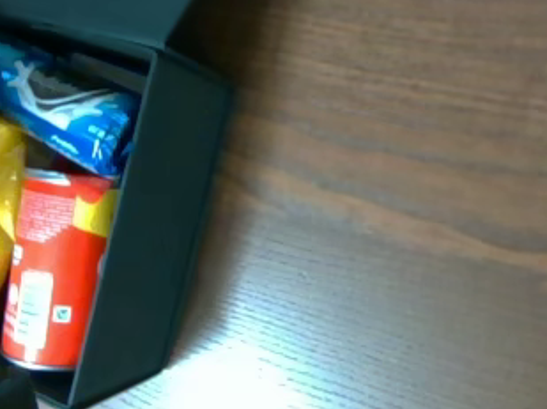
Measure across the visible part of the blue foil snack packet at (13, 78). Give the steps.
Real size ≈ 3.8 cm
Edges: (0, 109), (29, 46)
Size in the image = √((29 − 0)² + (109 − 46)²) = 69 px
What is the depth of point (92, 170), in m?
0.282
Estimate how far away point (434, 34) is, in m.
0.300
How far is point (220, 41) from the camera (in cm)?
33.9
